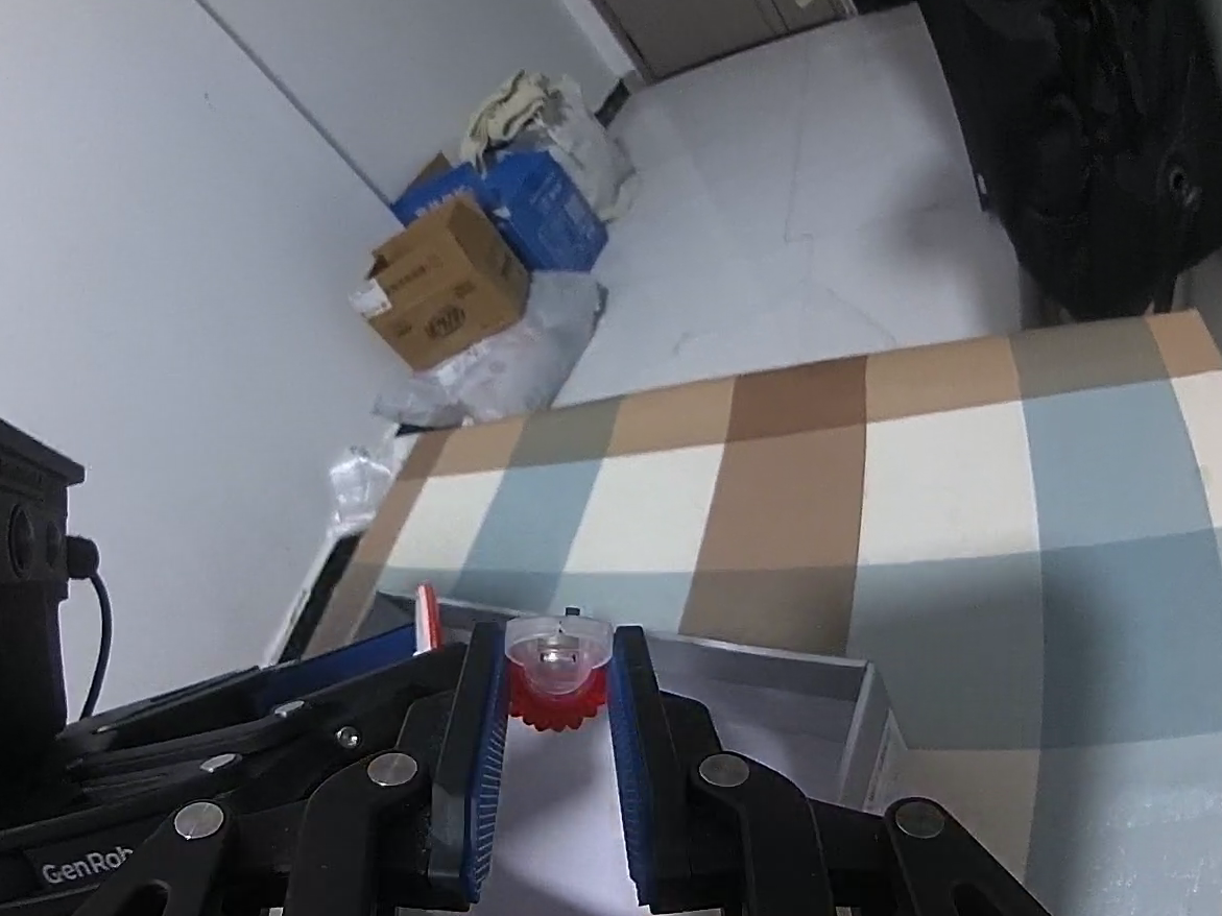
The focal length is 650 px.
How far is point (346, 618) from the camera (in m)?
0.347
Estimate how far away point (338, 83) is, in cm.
119.3
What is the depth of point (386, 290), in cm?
111.7
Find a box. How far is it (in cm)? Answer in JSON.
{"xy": [447, 282], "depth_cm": 110.1}
